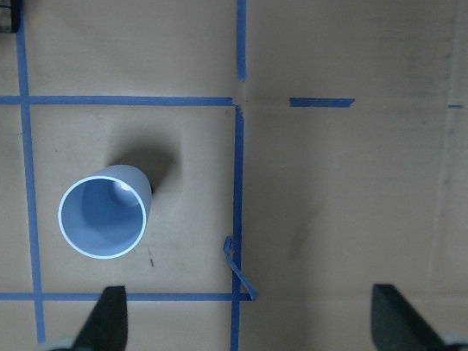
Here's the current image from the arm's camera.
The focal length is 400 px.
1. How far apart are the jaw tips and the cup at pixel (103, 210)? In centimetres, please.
about 31.1 cm
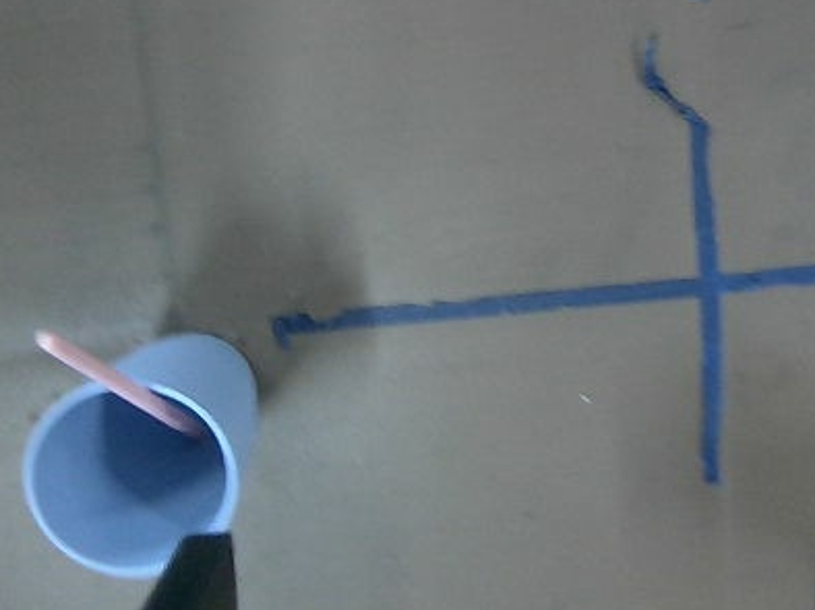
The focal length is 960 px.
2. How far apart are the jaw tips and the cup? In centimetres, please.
about 29.2 cm
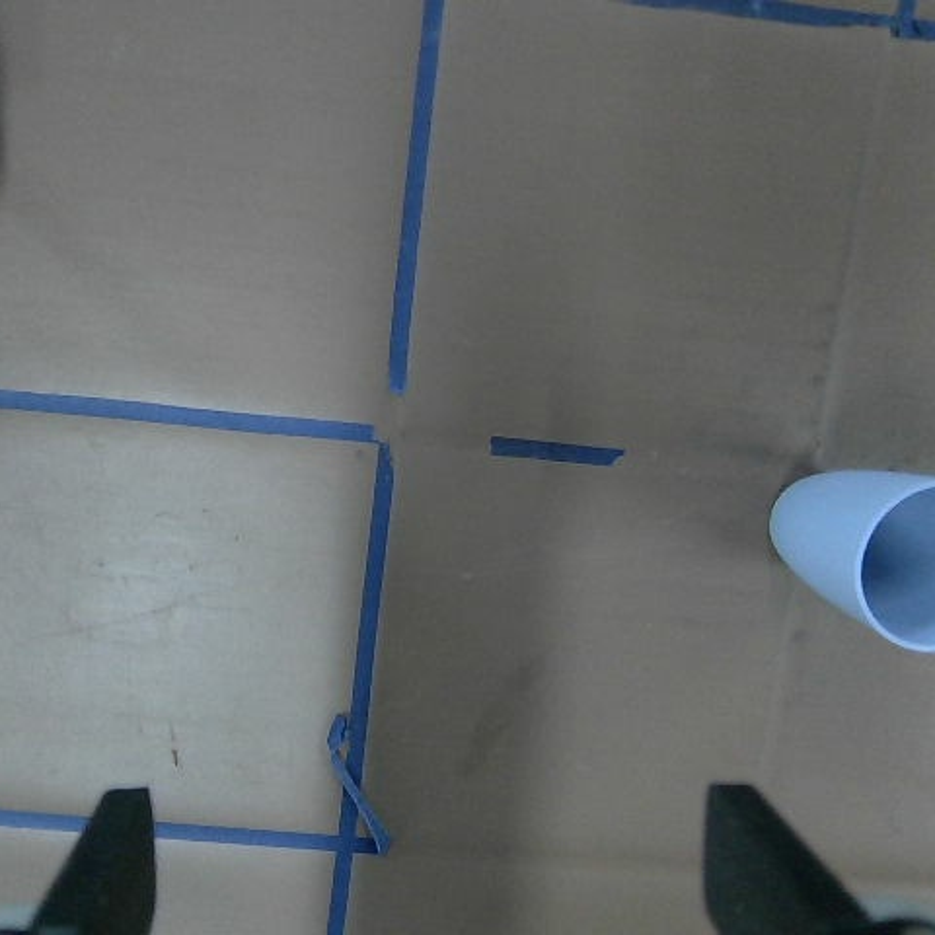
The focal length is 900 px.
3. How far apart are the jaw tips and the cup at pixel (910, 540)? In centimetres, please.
about 41.0 cm
